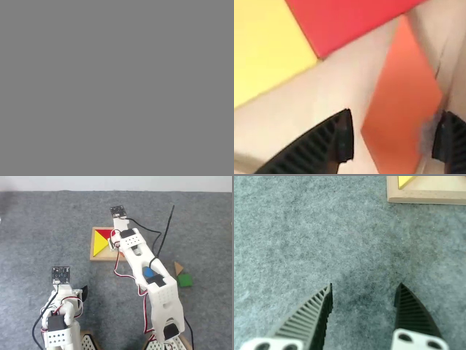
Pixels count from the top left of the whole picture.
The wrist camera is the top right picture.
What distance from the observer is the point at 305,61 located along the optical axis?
0.457 ft

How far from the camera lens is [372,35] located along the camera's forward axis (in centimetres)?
13.8

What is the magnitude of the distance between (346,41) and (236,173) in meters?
0.07

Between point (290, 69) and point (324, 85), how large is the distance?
0.052 feet

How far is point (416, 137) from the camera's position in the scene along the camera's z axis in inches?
5.30

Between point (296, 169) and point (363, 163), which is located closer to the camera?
point (296, 169)

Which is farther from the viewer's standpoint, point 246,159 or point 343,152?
point 246,159

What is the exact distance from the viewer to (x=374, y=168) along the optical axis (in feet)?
0.48

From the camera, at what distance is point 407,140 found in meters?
0.14

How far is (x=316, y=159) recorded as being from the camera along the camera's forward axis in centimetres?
10.1

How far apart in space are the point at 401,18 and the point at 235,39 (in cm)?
7.0

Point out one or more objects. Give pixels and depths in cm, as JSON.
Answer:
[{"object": "orange parallelogram", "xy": [401, 102], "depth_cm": 13.4}]

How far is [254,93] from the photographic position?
14.5cm

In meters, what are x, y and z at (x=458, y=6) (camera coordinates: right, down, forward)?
(0.044, -0.033, 0.131)

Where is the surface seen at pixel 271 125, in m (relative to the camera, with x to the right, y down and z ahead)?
(-0.034, 0.017, 0.151)

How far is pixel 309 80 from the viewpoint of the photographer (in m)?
0.14

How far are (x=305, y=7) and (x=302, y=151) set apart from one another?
0.06 meters
